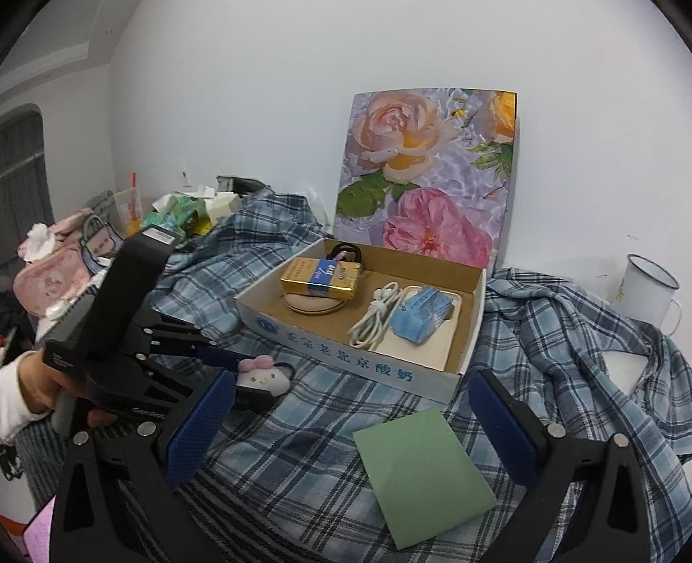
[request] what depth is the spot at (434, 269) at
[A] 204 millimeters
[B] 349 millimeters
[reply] [B]
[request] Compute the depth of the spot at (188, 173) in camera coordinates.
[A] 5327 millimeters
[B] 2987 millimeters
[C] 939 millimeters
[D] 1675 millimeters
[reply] [C]
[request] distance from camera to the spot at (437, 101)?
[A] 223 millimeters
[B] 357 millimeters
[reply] [B]
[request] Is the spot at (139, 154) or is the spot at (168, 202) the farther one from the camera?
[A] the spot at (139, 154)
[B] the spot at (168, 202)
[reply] [A]
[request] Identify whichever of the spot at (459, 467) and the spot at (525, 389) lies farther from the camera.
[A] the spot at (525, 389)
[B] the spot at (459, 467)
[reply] [A]
